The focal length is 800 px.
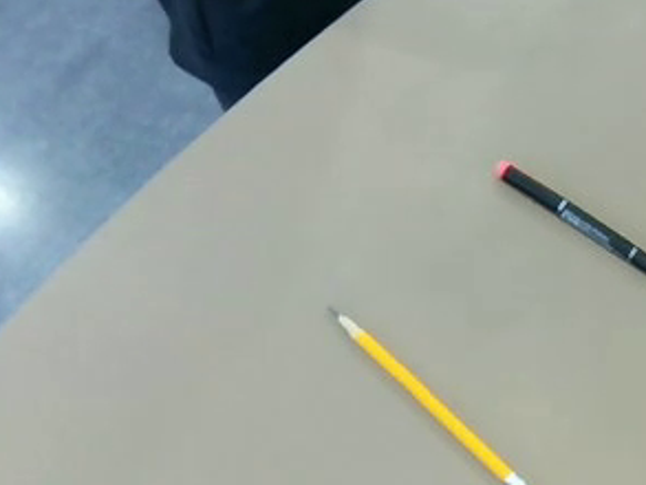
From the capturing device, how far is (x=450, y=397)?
439 mm

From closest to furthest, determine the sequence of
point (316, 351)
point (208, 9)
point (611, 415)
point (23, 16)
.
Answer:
point (611, 415), point (316, 351), point (208, 9), point (23, 16)

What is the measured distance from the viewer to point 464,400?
437mm

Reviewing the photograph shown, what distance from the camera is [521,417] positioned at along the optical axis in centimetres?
42.9

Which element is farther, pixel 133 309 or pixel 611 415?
pixel 133 309

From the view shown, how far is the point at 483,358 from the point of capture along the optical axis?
44.7 centimetres

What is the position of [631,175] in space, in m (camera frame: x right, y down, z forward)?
(0.198, -0.047, 0.492)

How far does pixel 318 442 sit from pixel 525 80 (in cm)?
28.4

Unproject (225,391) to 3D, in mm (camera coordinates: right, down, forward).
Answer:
(-57, 85, 457)

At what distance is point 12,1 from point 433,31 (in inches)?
71.30

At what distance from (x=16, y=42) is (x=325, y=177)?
1.711 meters

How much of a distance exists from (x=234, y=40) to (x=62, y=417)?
0.564 m

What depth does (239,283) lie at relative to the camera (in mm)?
489

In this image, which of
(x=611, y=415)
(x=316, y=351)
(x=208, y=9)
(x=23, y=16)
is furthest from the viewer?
(x=23, y=16)

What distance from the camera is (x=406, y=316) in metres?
0.465

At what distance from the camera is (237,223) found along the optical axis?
1.669 ft

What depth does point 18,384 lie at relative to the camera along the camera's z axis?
47.6 centimetres

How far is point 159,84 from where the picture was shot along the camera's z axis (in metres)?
1.808

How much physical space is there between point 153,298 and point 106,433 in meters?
0.088

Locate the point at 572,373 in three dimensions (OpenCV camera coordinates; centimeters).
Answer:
(14.2, 7.3, 43.7)

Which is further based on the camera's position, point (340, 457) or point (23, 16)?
point (23, 16)

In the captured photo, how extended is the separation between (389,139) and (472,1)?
0.465 feet
